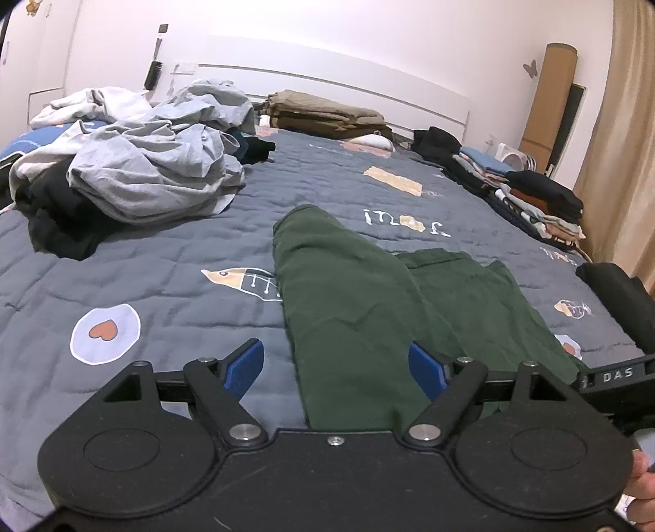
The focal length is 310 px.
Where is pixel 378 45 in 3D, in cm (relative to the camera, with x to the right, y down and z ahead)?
(25.6, -133.5, 145.4)

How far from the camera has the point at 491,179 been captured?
1.096 metres

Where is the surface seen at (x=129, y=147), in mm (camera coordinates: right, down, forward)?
(-268, -159, 307)

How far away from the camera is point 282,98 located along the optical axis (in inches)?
50.03

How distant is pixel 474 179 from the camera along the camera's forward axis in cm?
114.9

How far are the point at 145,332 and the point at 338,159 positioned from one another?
2.994 ft

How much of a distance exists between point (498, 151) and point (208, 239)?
6.190ft

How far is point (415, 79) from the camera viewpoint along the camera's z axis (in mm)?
1565

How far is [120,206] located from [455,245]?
0.553 meters

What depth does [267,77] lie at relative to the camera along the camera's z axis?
144.6cm

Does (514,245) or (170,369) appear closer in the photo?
(170,369)

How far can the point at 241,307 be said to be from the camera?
270mm

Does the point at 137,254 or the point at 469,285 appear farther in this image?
the point at 469,285

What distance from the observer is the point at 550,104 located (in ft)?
4.888

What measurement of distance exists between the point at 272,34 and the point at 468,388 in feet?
6.288

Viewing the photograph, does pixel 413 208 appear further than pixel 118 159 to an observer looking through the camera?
Yes

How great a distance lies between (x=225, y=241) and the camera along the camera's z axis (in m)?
0.357

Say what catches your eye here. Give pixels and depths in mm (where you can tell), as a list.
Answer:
- grey quilted bed (164,287): 260 mm
- black garment (622,295)
- dark green garment (348,295)
